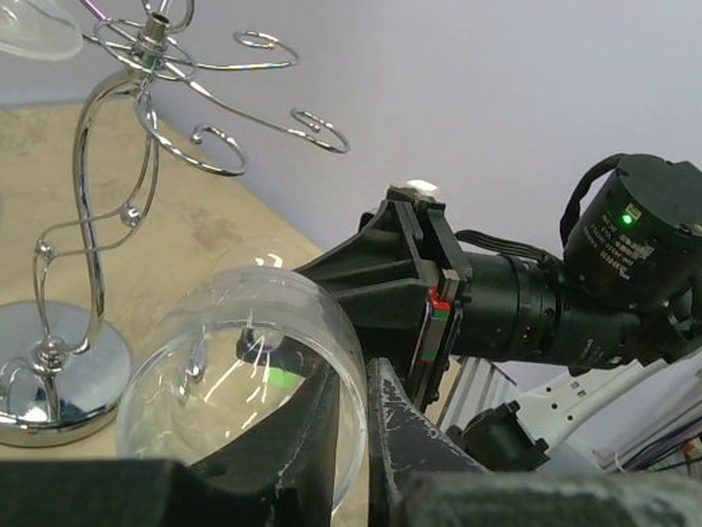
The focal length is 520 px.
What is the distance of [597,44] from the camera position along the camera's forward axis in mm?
632

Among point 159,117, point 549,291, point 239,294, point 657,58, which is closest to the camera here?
point 239,294

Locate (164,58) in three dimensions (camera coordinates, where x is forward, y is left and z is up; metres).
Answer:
(0.316, 0.109, 0.120)

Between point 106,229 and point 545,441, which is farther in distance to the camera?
point 106,229

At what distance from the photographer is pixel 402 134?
78.1 cm

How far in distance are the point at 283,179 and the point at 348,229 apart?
140mm

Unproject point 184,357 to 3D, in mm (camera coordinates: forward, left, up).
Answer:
(153, 48, -27)

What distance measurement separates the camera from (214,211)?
79.1cm

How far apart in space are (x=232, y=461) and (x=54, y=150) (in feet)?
2.467

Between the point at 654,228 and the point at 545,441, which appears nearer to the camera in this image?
the point at 654,228

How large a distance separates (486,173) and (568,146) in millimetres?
116

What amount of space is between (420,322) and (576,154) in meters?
0.561

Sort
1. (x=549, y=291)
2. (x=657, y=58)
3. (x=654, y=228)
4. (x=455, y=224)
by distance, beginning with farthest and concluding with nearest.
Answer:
(x=455, y=224) > (x=657, y=58) > (x=549, y=291) > (x=654, y=228)

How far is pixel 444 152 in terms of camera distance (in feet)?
2.499

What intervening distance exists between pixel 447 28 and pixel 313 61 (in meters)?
0.210

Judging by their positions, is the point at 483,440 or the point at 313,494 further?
the point at 483,440

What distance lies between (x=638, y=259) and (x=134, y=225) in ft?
0.957

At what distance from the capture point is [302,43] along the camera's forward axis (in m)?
0.801

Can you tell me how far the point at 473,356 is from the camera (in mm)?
267

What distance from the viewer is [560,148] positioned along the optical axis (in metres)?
0.691

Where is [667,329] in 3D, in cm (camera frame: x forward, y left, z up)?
(27.6, -17.6, -3.6)

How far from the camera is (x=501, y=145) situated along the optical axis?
72.4 cm

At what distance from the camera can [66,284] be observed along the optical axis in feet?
1.847
